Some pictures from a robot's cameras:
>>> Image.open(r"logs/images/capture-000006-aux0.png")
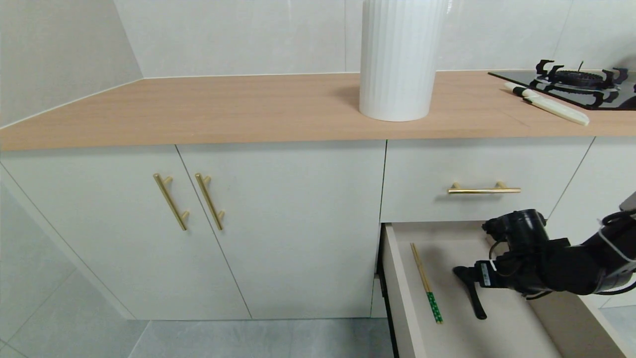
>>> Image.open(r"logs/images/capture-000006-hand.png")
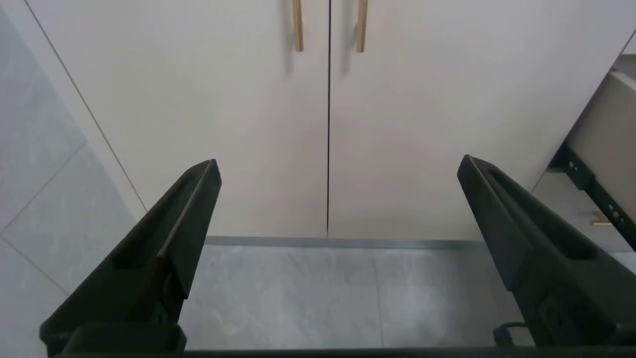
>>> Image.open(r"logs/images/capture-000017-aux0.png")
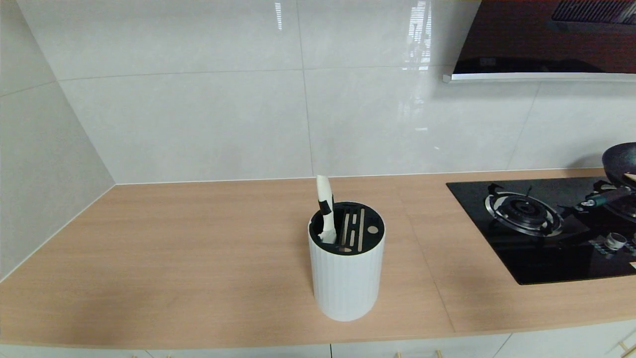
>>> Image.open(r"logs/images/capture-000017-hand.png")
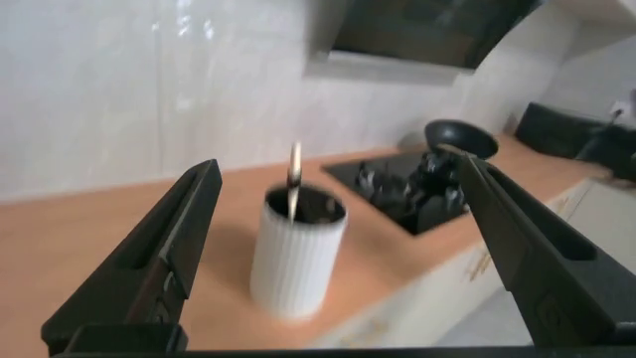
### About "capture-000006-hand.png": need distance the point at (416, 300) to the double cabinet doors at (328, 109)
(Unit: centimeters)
52.8 centimetres

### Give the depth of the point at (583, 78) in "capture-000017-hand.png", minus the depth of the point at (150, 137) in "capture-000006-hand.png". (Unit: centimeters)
122.2 centimetres

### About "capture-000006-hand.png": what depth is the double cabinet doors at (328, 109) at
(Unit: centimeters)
51.6 centimetres

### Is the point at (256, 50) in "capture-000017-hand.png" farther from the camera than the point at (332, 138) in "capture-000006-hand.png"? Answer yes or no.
yes

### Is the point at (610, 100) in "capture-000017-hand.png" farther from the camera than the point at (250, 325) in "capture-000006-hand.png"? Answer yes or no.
yes

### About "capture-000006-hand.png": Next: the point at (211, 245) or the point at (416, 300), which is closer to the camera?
the point at (416, 300)

